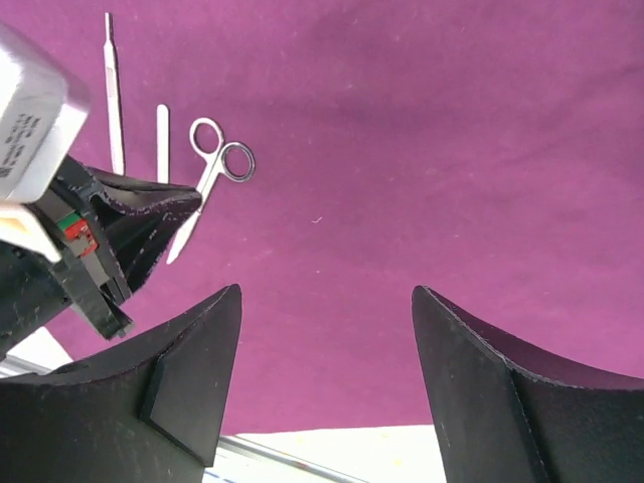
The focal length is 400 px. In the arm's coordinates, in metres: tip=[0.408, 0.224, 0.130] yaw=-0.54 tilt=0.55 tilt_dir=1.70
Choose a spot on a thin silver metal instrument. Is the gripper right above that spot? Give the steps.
Thin silver metal instrument: pixel (113, 88)
Spot straight below the gripper: (393, 201)
Gap right in the image ≈ -0.204 m
Gap up in the image ≈ 0.062 m
Image right, in the arm's axes = (cos(yaw), sin(yaw)) = (cos(-0.54), sin(-0.54)) = (0.858, -0.514)
Image up, in the arm's axes = (-sin(yaw), cos(yaw)) = (0.514, 0.858)
Move = gap right × image right + gap up × image up = -0.204 × (0.858, -0.514) + 0.062 × (0.514, 0.858) = (-0.143, 0.158) m
Goal = tip + move = (0.408, 0.224) + (-0.143, 0.158) = (0.265, 0.382) m
Distance to move = √((-0.143)² + 0.158²) = 0.213 m
Lined up (within 0.02 m)? 0.213 ≥ 0.02, so no
